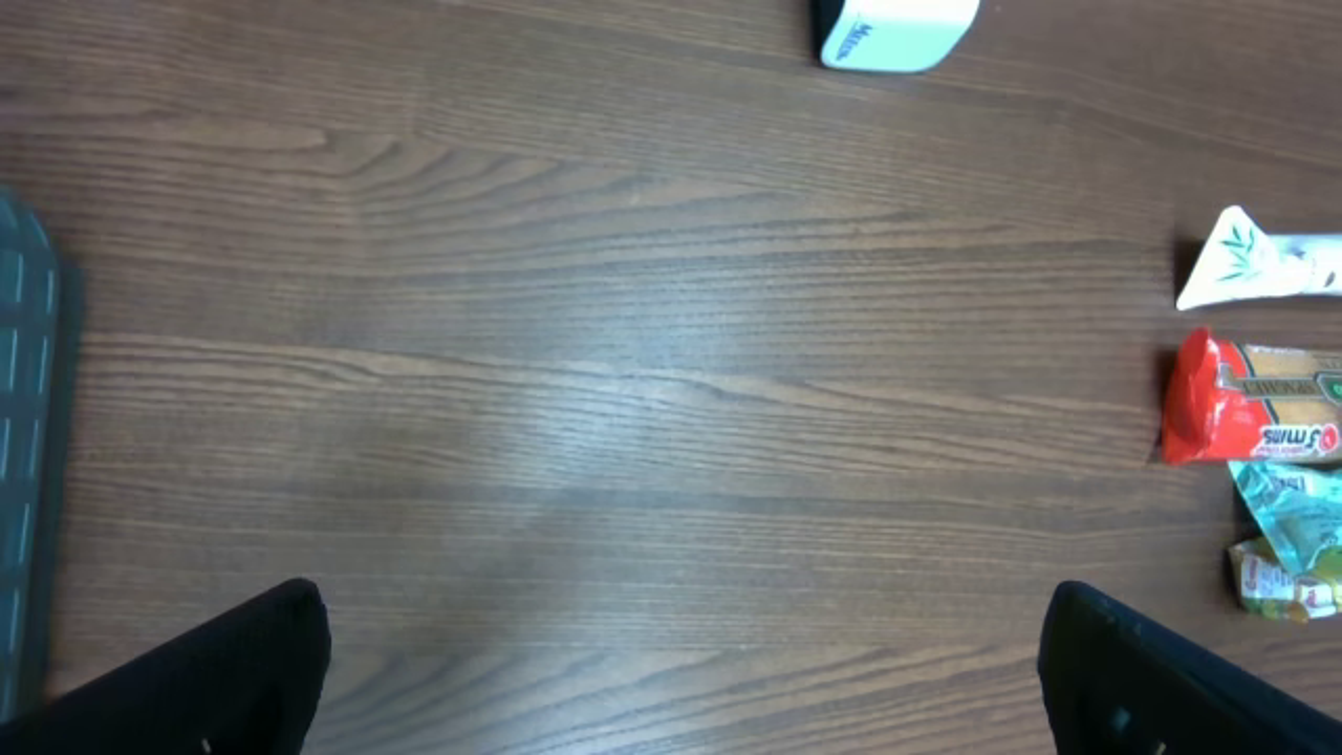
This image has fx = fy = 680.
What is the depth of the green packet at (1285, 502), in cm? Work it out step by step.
Real size ≈ 7.2 cm
Edge pixels: (1285, 464), (1285, 567)
Size in pixels = 567 - 464 = 103 px
Depth = focal length * real size / size in pixels = 680 * 7.2 / 103 = 47.5 cm
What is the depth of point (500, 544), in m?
0.378
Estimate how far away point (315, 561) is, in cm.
35.7
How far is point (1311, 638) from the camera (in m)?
0.495
